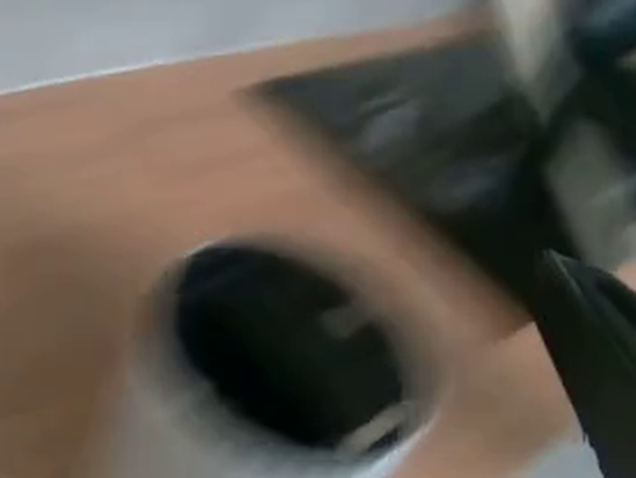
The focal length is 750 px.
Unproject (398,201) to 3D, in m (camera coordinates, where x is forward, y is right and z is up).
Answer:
(0.892, 0.088, 0.042)

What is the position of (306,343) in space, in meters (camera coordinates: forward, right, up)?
(0.359, -0.007, -0.050)

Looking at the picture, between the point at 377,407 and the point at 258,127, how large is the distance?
1.905 feet

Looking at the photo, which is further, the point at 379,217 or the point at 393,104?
the point at 393,104

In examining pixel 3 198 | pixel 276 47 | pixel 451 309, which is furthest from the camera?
pixel 276 47

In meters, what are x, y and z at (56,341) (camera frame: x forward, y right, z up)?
(0.535, -0.197, -0.076)

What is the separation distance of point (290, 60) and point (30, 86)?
38.3cm

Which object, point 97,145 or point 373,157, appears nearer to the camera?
point 97,145

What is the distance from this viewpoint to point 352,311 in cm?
38.8

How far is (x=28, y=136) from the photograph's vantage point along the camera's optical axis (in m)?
0.698

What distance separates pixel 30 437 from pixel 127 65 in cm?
52.3

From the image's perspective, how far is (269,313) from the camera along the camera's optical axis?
14.26 inches

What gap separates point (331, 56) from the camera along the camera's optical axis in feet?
3.593

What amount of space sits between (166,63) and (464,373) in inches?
19.98

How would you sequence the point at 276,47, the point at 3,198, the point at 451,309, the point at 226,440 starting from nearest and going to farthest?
the point at 226,440 < the point at 3,198 < the point at 451,309 < the point at 276,47

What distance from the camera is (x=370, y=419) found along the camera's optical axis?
1.121ft

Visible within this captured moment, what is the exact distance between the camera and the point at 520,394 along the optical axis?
74.0 cm

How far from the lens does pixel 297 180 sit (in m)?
0.837

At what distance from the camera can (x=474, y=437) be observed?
0.662 m

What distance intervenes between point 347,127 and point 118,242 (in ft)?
1.349

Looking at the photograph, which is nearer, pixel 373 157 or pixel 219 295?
pixel 219 295

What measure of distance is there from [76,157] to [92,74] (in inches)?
6.44

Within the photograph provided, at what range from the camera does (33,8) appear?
72.0cm
